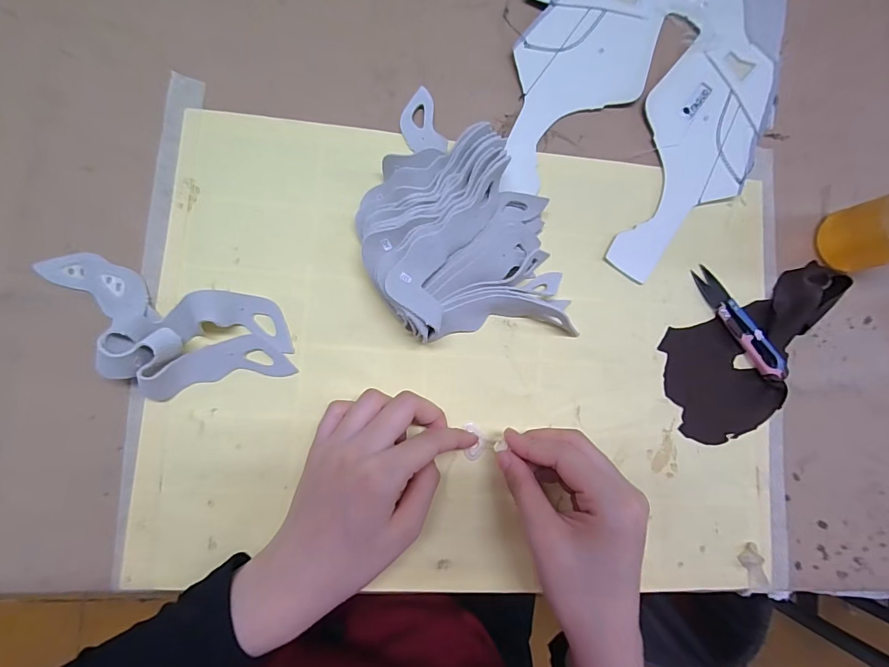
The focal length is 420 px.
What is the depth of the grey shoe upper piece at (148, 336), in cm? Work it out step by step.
Edge pixels: (33, 269), (290, 336)
True size ≈ 16.2 cm
Size in the image = √((290 - 33)² + (336 - 269)²) = 266 px
Distance from the camera = focal length · true size / size in the image = 420 · 16.2 / 266 = 25.6 cm
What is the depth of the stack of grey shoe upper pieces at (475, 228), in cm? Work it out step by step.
Edge pixels: (423, 87), (425, 343)
True size ≈ 17.4 cm
Size in the image = √((425 - 423)² + (343 - 87)²) = 256 px
Distance from the camera = focal length · true size / size in the image = 420 · 17.4 / 256 = 28.5 cm
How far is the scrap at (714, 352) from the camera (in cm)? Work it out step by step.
Edge pixels: (663, 375), (853, 283)
True size ≈ 15.9 cm
Size in the image = √((853 - 663)² + (375 - 283)²) = 211 px
Distance from the camera = focal length · true size / size in the image = 420 · 15.9 / 211 = 31.6 cm
